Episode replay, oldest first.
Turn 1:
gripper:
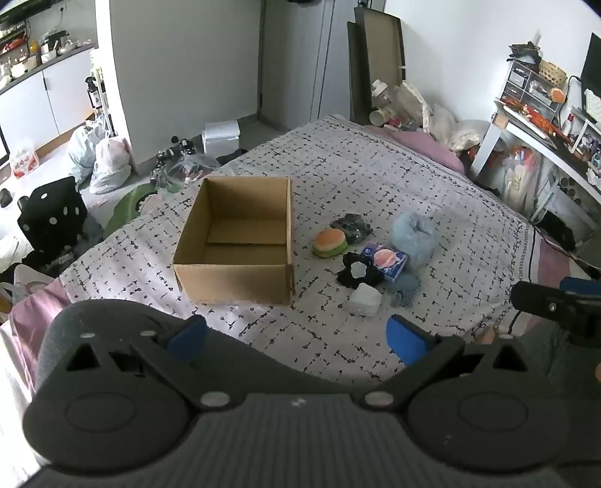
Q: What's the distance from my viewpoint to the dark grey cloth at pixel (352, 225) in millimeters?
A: 474 millimeters.
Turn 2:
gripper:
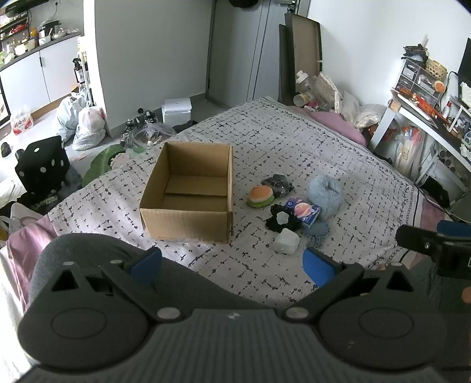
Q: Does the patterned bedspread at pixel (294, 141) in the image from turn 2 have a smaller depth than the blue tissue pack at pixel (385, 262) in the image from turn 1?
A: No.
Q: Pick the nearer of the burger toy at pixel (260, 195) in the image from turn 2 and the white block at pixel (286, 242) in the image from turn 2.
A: The white block.
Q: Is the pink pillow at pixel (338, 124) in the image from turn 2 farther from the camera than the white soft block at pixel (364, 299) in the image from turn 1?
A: Yes.
